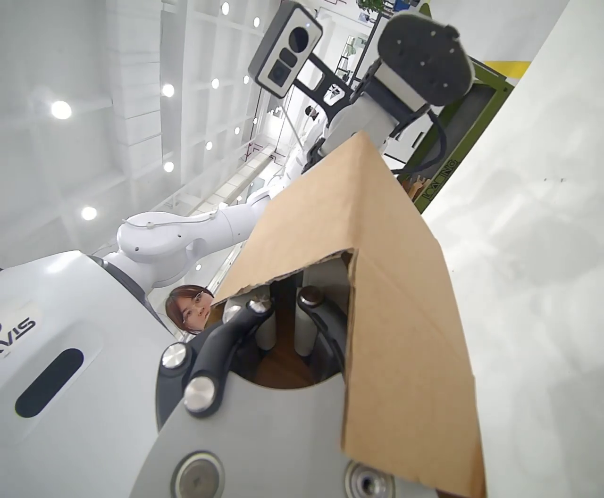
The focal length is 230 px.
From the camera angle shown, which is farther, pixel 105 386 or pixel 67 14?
pixel 67 14

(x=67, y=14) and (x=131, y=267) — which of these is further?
(x=67, y=14)

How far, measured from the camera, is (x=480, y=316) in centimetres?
28.2

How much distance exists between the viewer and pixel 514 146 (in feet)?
1.048

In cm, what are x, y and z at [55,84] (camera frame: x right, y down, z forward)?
(-302.0, -192.8, 258.4)

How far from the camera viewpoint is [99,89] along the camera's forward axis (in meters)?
3.054

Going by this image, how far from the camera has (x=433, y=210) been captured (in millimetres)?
479

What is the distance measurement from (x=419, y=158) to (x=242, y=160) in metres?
5.579

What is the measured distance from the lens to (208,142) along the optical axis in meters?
4.853

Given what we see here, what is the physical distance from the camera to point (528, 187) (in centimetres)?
27.5

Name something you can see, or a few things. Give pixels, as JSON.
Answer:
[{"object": "carton", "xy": [400, 307]}]

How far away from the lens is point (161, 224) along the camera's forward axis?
40.8 cm

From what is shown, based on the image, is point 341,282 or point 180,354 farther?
point 341,282

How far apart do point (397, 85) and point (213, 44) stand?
532.2cm

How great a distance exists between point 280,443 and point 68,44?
4477mm

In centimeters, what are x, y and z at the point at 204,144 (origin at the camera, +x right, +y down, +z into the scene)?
(-189.9, -195.6, 479.0)

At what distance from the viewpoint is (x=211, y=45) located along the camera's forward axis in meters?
3.942

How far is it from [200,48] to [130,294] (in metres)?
5.066
